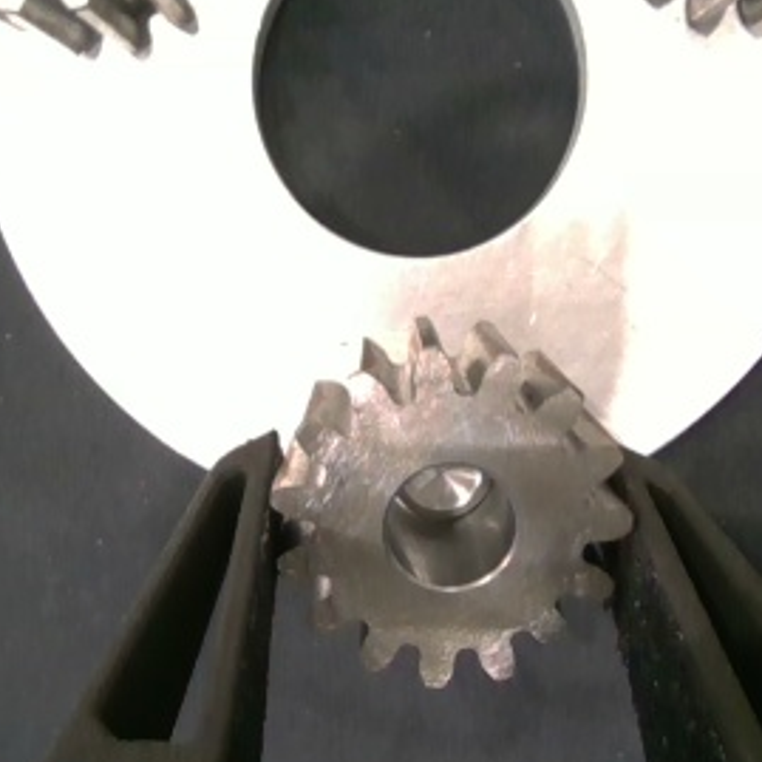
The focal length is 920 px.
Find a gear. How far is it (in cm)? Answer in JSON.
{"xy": [448, 499], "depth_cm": 12.2}
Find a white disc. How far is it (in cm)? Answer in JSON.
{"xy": [213, 301], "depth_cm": 15.2}
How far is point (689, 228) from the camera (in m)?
0.15
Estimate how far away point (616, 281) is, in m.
0.15
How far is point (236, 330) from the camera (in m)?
0.15
